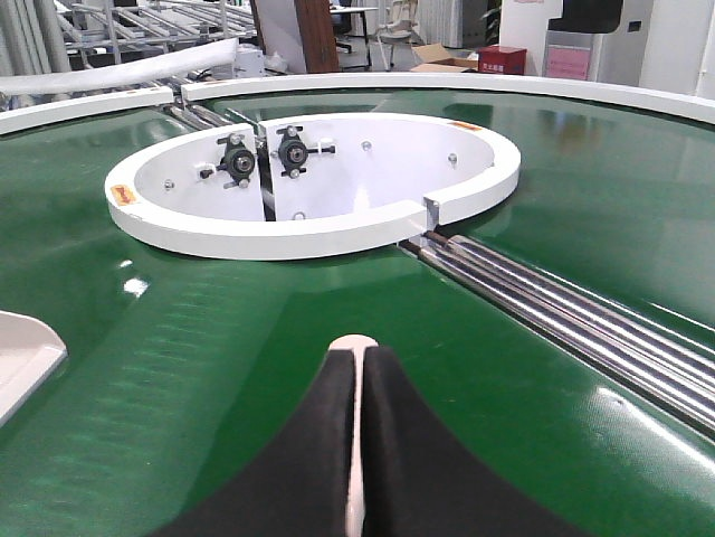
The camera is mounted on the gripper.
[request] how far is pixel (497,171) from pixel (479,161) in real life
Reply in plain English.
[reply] 15.5 cm
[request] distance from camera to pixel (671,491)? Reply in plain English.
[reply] 35.0 cm from the camera.
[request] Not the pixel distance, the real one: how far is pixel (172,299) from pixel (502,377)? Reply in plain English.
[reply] 34.0 cm or so.
